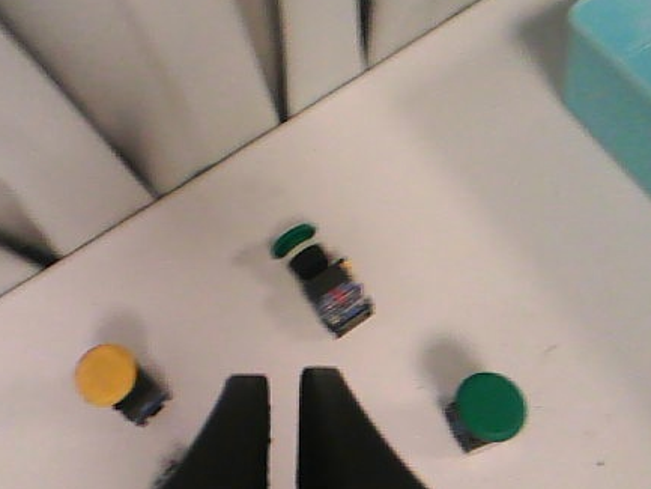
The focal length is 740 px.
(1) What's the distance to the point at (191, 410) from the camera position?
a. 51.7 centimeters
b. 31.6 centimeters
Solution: a
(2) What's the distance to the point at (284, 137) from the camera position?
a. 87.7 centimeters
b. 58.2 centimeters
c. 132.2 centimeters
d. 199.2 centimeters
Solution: b
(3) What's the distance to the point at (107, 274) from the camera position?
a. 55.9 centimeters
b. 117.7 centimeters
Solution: a
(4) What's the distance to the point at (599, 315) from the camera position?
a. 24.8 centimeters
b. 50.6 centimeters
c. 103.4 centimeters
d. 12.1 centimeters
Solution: b
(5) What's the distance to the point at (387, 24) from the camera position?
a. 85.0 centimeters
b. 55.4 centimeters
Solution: b
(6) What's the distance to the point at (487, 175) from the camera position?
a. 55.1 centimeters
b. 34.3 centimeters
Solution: a
